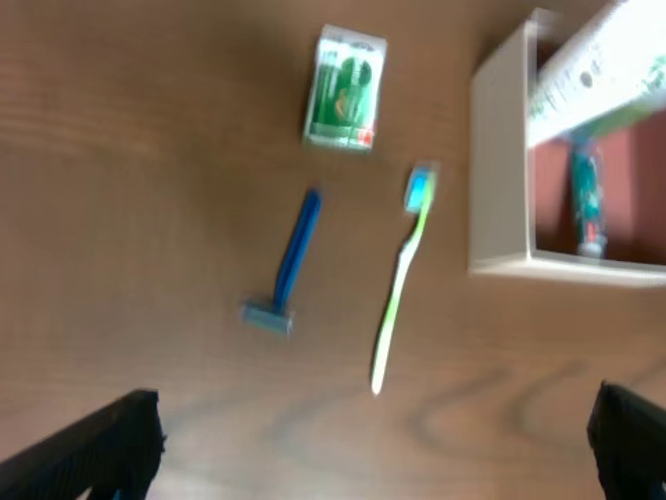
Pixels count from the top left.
Does the surface at column 299, row 413 or the surface at column 95, row 465 sit farther from the camera? the surface at column 299, row 413
Find the depth of the surface at column 108, row 100. approx. 14.3 in
Looking at this photo, would you say the surface at column 588, row 177 is nearer to the camera than the surface at column 18, row 131? no
Please determine how far apart the surface at column 18, row 131 and the surface at column 588, row 177 are. approx. 19.0 in
distance camera the surface at column 415, row 222 approx. 15.6 in
